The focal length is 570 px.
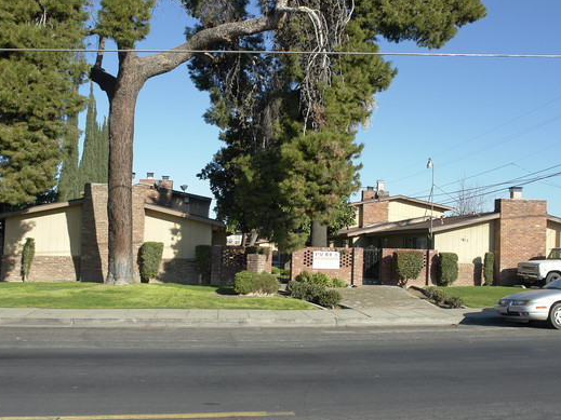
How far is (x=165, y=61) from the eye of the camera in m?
22.8

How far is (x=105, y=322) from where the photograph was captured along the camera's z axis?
14.2 m

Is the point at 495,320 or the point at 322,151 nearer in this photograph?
the point at 495,320

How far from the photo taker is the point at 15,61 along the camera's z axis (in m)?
19.8

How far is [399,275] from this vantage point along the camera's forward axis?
25146mm

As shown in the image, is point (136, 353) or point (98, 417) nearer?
point (98, 417)

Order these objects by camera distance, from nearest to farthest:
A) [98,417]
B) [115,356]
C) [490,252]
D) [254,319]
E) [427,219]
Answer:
[98,417] < [115,356] < [254,319] < [490,252] < [427,219]

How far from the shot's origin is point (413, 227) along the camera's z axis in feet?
97.4

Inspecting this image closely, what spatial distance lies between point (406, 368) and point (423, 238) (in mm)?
21499

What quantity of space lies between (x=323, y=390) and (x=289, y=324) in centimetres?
707

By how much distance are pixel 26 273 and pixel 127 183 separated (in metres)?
7.30

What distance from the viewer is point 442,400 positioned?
7191 millimetres

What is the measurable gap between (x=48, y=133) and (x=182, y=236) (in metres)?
8.00

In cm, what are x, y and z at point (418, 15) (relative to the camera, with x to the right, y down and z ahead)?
(537, -755, 2188)

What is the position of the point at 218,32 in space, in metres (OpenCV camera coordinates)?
(-2.49, -7.17, 23.08)

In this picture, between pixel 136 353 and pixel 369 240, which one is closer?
pixel 136 353

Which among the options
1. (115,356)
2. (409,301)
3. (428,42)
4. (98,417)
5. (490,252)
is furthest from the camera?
(490,252)

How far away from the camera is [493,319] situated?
1605 cm

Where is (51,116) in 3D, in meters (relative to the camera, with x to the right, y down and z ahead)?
(-8.24, -3.39, 20.81)

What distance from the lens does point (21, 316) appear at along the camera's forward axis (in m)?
14.2

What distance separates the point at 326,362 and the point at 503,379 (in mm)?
2779

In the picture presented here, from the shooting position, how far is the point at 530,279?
2561 cm

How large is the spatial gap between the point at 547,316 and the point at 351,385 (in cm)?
822
